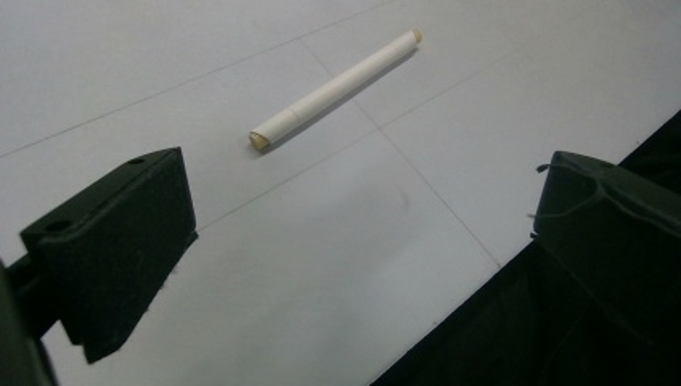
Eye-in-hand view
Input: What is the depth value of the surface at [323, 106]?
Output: roughly 21.7 centimeters
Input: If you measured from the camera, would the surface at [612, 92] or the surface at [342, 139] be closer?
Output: the surface at [342, 139]
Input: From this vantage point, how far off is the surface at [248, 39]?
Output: roughly 24.1 centimeters
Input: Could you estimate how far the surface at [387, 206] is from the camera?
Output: roughly 19.7 centimeters
